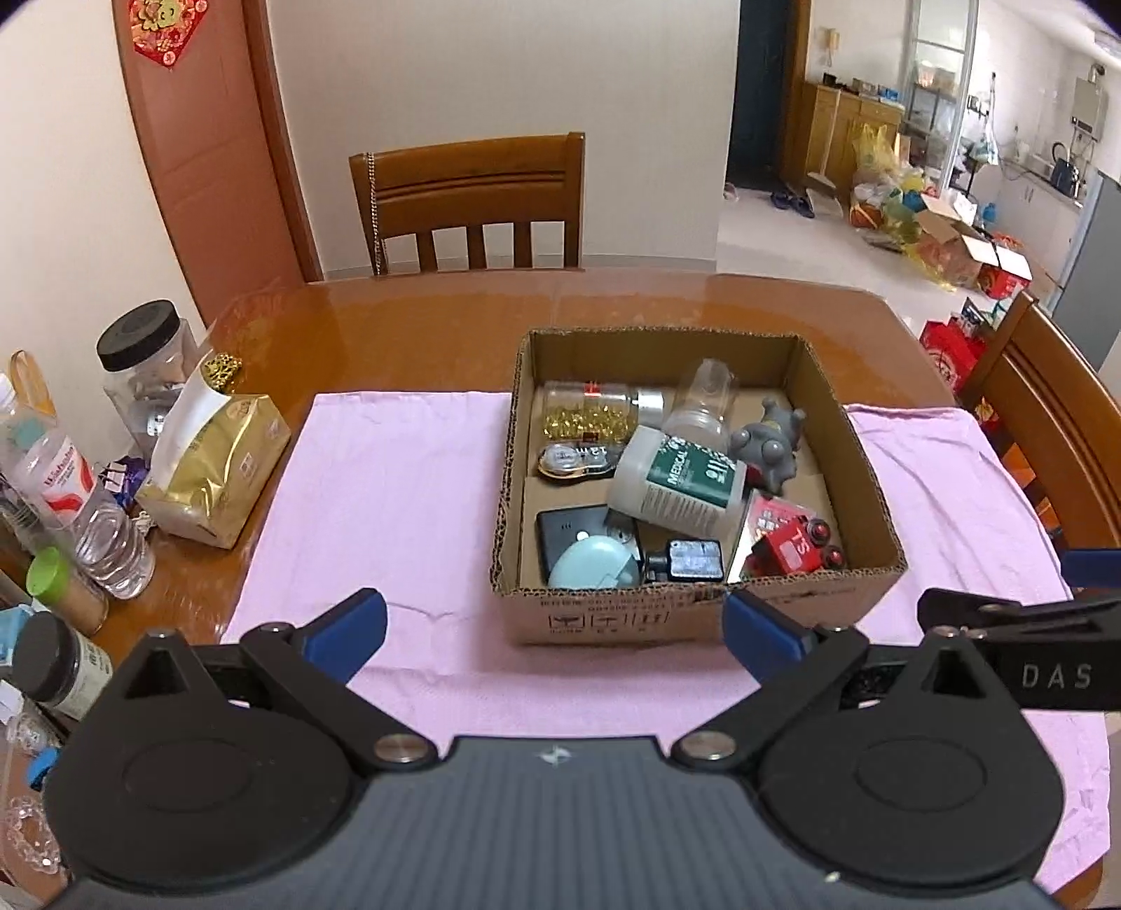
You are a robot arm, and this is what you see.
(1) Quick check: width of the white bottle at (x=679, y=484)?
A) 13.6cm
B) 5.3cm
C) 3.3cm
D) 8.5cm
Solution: D
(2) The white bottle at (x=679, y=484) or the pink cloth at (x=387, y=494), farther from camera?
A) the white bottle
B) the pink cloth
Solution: B
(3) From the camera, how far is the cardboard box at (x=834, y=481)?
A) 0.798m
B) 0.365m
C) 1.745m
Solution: B
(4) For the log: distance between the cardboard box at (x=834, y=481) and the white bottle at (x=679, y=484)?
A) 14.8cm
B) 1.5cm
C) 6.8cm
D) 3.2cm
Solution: A
